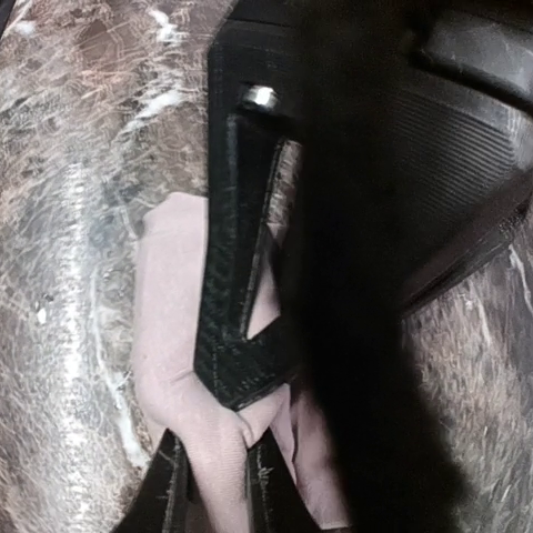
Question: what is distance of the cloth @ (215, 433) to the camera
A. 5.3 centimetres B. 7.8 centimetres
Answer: B

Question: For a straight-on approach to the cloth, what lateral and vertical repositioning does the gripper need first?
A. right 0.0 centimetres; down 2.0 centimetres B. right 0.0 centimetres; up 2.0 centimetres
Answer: B

